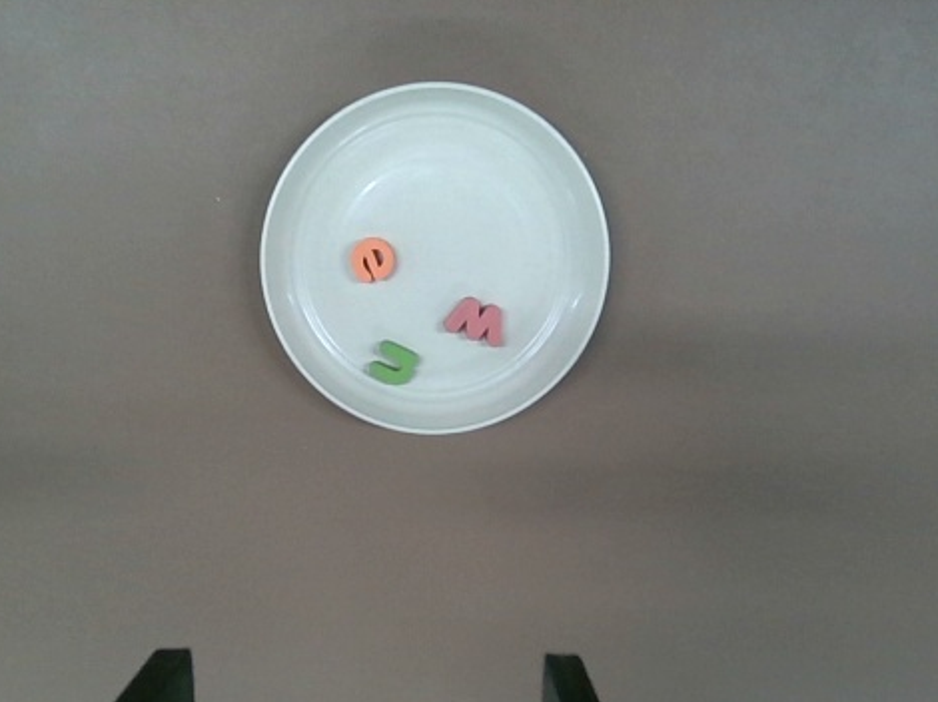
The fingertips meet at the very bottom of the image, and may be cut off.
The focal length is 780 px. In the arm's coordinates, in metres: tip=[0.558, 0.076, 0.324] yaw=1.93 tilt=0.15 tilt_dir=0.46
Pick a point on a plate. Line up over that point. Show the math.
Plate: at (448, 170)
Where the gripper would land: (392, 366)
Gap right in the picture ≈ 0.035 m
Gap up in the picture ≈ 0.115 m
Picture right, in the arm's axes = (cos(yaw), sin(yaw)) = (cos(1.93), sin(1.93)) = (-0.352, 0.936)
Picture up, in the arm's axes = (-sin(yaw), cos(yaw)) = (-0.936, -0.352)
Move = gap right · picture right + gap up · picture up = 0.035 · (-0.352, 0.936) + 0.115 · (-0.936, -0.352) = (-0.120, -0.008) m
Target = tip + move = (0.558, 0.076) + (-0.120, -0.008) = (0.438, 0.068) m
Distance to move = √((-0.120)² + (-0.008)²) = 0.120 m
Lined up already (within 0.02 m)? 0.120 ≥ 0.02, so no
